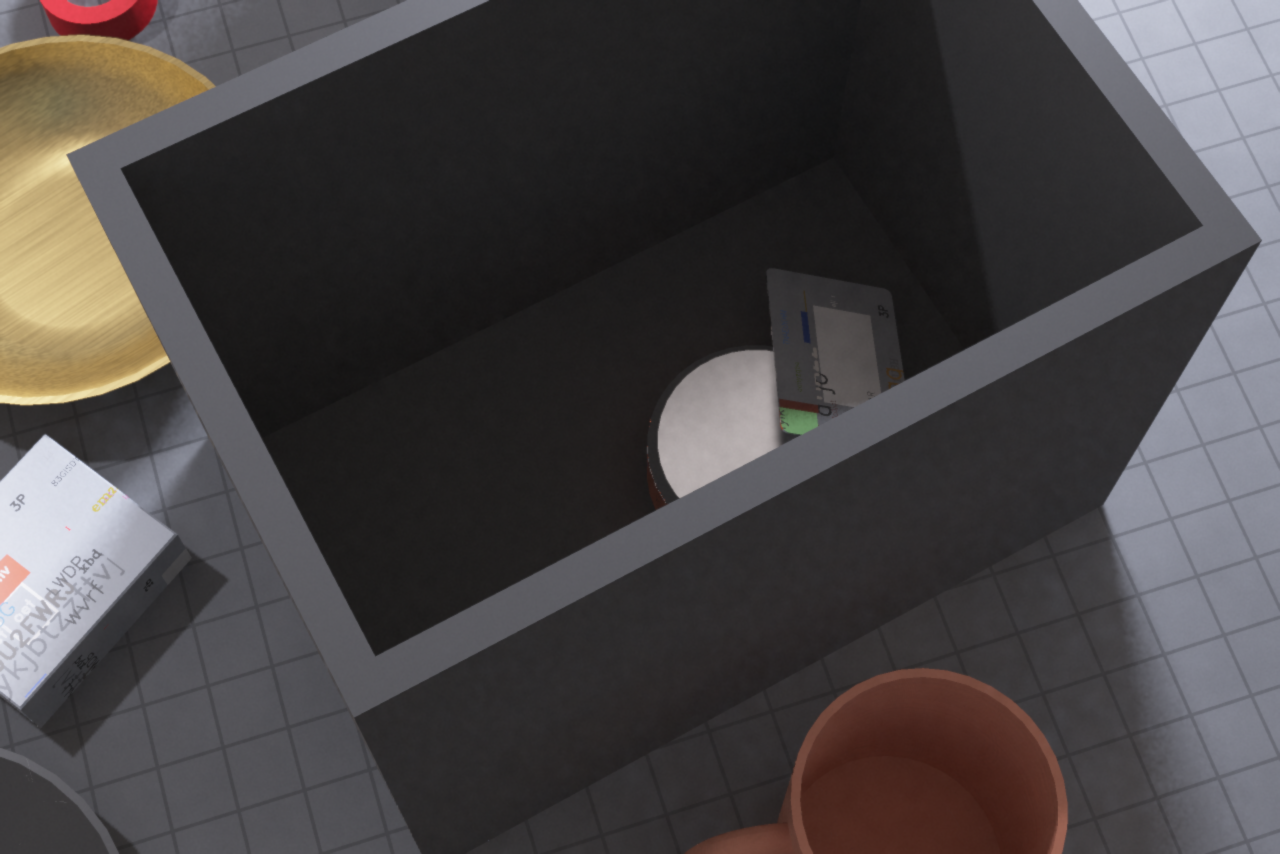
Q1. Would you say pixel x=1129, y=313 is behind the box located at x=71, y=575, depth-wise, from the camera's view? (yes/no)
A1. no

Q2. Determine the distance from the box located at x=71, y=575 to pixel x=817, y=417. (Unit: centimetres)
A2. 28.8 centimeters

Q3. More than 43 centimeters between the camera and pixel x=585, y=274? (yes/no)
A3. yes

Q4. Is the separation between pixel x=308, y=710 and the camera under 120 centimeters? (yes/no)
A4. yes

